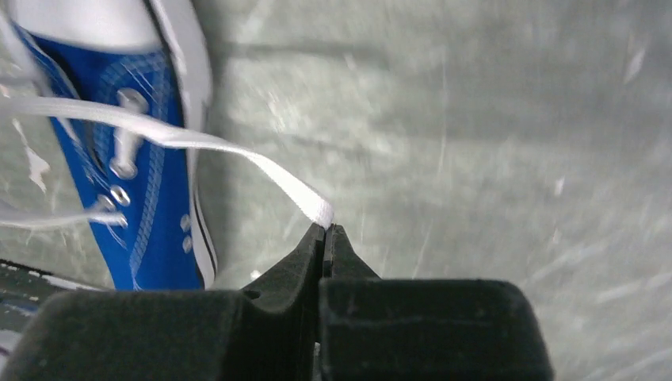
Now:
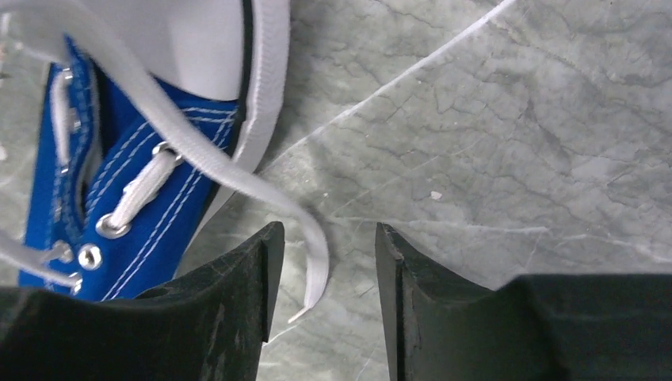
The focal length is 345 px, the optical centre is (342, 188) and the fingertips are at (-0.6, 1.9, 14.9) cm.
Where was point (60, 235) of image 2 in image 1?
[98, 189]
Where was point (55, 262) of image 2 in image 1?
[104, 209]
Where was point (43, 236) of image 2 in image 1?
[90, 195]
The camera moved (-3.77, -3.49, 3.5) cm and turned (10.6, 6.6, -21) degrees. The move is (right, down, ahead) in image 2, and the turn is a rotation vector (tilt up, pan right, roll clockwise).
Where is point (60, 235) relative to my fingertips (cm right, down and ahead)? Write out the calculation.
Same point in image 1: (98, 189)
Lens distortion: small
Corrected for the turn = (98, 189) rotated by (-10.6, -6.6, 21) degrees = (41, 151)
Disparity in y = 151 - 235 = -84 px
Pixels from centre = 151 - 188 = -37 px
Depth = (focal length * move down - pixels from centre * move ahead) / disparity = (345 * (-3.49) - (-37) * 3.5) / (-84) = (-1204.05 - (-129.5)) / (-84) = -1074.55 / (-84) = 12.8 cm
Right of the camera = (x - centre x) * depth / focal length = (60 - 342) * 12.8 / 345 = -10.5 cm
Down from the camera = (y - centre y) * depth / focal length = (235 - 188) * 12.8 / 345 = 1.7 cm
Offset = (right, down, depth) - fingertips = (-10.5, 1.7, 12.8) - (-0.6, 1.9, 14.9) = (-9.9, -0.2, -2.1) cm
Is that point where the fingertips would close? no
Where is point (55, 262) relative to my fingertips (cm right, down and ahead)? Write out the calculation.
Same point in image 1: (104, 209)
Lens distortion: small
Corrected for the turn = (104, 209) rotated by (-10.6, -6.6, 21) degrees = (37, 174)
Disparity in y = 174 - 262 = -88 px
Pixels from centre = 174 - 188 = -14 px
Depth = (focal length * move down - pixels from centre * move ahead) / disparity = (345 * (-3.49) - (-14) * 3.5) / (-88) = (-1204.05 - (-49)) / (-88) = -1155.05 / (-88) = 13.1 cm
Right of the camera: about -11.1 cm
Down from the camera: about 2.8 cm
Offset = (right, down, depth) - fingertips = (-11.1, 2.8, 13.1) - (-0.6, 1.9, 14.9) = (-10.5, 0.9, -1.8) cm
Is that point where the fingertips would close? no
